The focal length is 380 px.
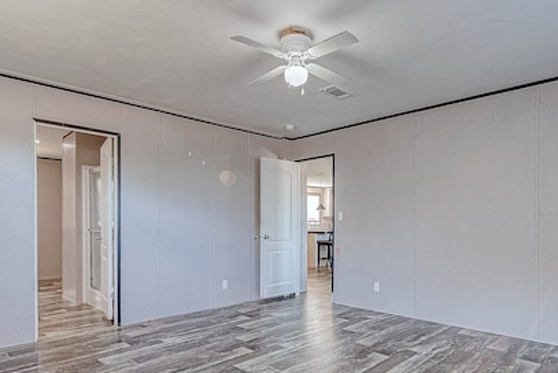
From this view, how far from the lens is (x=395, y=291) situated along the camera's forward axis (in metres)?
4.93

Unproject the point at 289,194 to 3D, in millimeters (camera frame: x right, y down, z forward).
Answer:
(199, 149, 6398)

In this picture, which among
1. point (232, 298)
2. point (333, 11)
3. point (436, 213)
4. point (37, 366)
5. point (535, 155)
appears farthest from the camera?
point (232, 298)

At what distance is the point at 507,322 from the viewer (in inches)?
153

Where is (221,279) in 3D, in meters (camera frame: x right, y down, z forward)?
(-0.83, 1.36, 5.50)

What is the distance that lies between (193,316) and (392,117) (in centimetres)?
373

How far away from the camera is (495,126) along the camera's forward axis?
4194mm

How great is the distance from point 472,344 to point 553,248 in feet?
4.15

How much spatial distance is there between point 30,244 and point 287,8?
336 cm

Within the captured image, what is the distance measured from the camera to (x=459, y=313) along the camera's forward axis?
428cm

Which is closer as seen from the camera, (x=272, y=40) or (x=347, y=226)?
(x=272, y=40)

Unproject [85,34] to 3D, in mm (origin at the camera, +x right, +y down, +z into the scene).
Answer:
(-1458, -1131, 3134)

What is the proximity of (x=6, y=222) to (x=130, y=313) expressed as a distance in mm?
1621

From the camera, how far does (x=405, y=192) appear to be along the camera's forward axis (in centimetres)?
496

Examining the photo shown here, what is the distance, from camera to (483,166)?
426 centimetres

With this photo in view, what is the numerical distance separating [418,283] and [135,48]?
4022 millimetres

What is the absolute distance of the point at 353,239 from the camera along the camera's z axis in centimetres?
553

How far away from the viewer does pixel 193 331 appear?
4.23 m

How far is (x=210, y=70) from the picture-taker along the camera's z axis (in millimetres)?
3762

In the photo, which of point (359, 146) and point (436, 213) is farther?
point (359, 146)

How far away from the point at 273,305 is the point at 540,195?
3.67 m

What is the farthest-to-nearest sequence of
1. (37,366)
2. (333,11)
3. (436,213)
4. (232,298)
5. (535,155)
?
(232,298) → (436,213) → (535,155) → (37,366) → (333,11)
